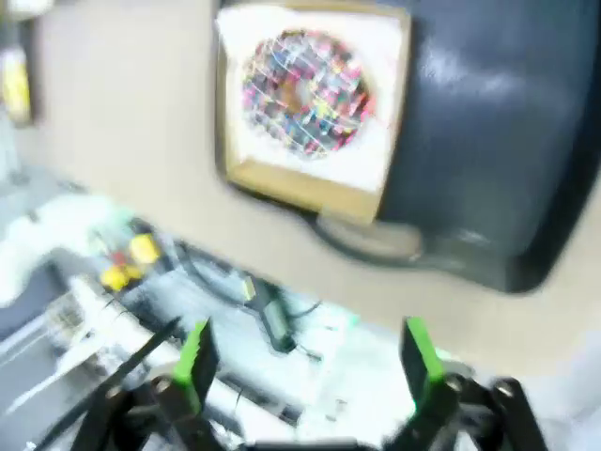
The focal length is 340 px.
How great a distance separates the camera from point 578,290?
211mm

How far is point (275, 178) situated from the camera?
262mm

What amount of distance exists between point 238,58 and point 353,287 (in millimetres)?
224

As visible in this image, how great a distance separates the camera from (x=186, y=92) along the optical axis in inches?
11.80

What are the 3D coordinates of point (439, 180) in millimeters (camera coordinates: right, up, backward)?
(97, 38, -231)

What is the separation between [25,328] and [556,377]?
15.871 feet

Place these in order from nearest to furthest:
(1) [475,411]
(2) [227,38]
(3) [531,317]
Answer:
(1) [475,411], (2) [227,38], (3) [531,317]

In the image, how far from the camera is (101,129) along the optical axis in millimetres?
395

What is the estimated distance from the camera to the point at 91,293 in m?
0.97

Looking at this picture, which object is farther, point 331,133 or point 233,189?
point 233,189

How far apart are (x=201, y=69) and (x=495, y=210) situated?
0.28 meters

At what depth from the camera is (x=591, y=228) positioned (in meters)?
0.19

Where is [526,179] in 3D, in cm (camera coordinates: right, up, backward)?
(15.2, 3.7, -19.8)

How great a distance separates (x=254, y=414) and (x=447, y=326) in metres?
0.63

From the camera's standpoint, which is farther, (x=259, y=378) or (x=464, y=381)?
(x=259, y=378)

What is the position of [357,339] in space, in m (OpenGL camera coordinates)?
(0.081, -0.164, -0.507)

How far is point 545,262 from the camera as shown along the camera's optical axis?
0.20 meters

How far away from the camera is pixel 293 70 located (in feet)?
0.65

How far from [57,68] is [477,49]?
56.0 cm

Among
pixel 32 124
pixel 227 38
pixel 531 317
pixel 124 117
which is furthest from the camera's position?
pixel 32 124

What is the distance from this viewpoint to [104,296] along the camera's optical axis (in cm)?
95.0

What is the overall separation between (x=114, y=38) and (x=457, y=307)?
46.3 centimetres

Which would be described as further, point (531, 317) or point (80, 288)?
point (80, 288)
